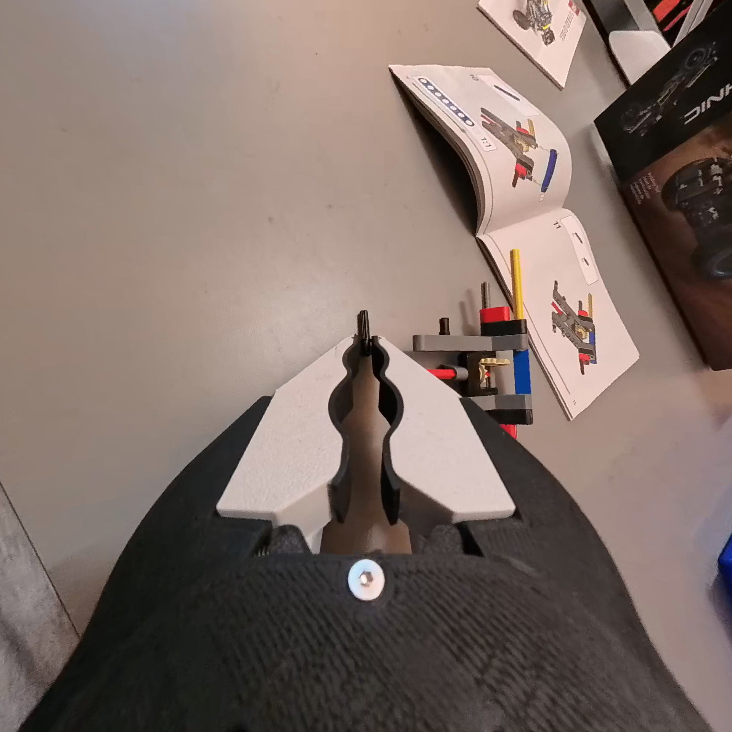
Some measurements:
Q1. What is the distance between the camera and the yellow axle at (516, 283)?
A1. 6.5 inches

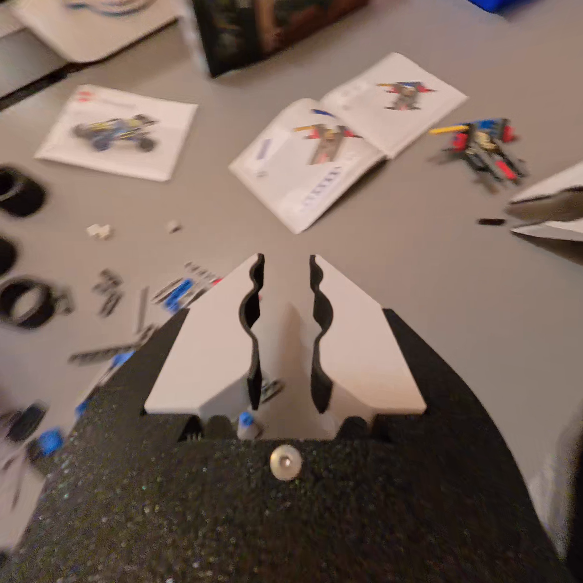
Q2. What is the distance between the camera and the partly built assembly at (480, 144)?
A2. 10.2 inches

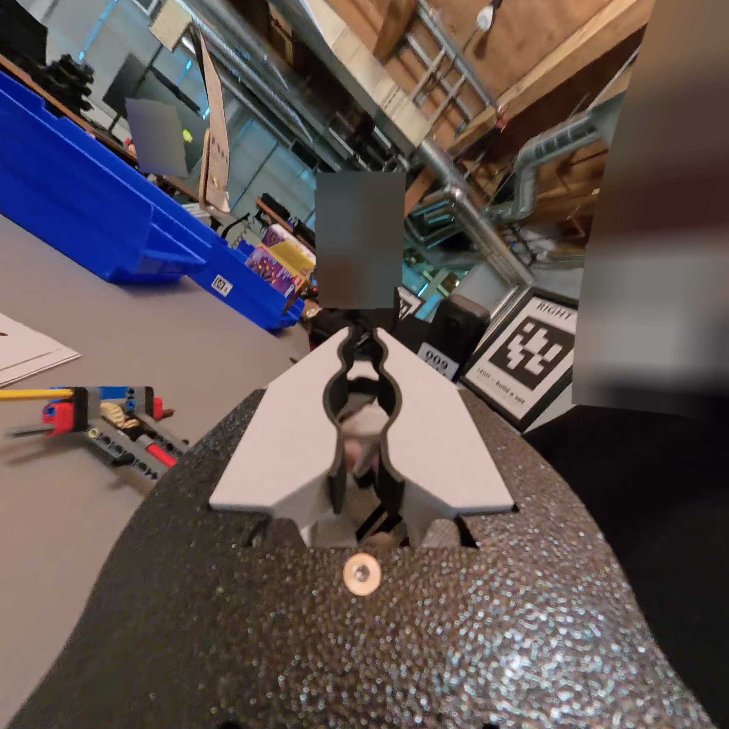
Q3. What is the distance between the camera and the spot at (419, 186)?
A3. 151.2 inches

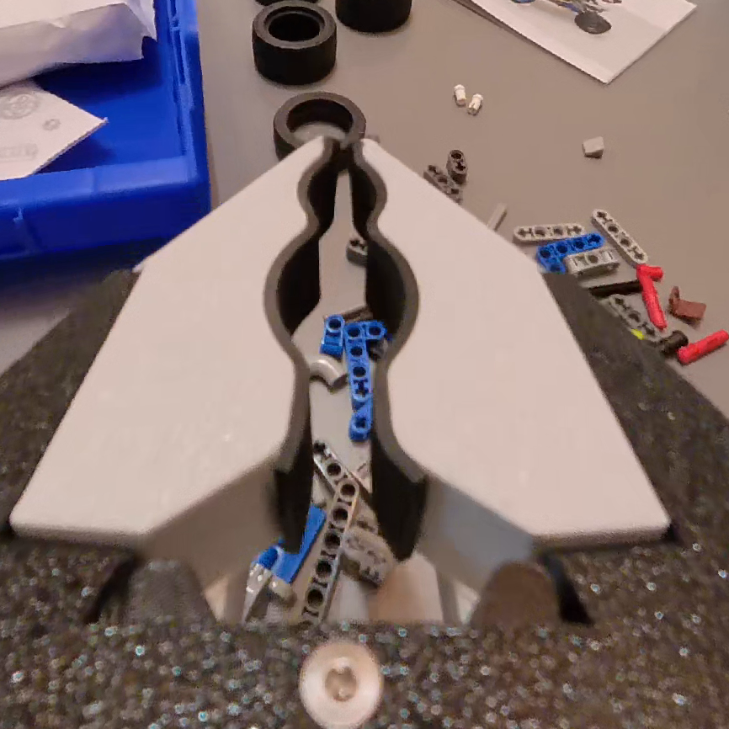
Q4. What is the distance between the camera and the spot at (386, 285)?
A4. 4.1 inches

